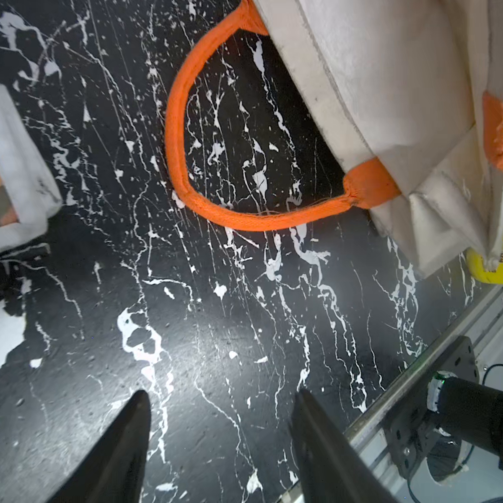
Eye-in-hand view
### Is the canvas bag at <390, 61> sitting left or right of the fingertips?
right

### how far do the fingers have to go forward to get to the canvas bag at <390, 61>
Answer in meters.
0.177 m

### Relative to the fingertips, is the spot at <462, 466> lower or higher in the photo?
lower

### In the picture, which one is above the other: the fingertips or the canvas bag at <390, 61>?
the canvas bag at <390, 61>

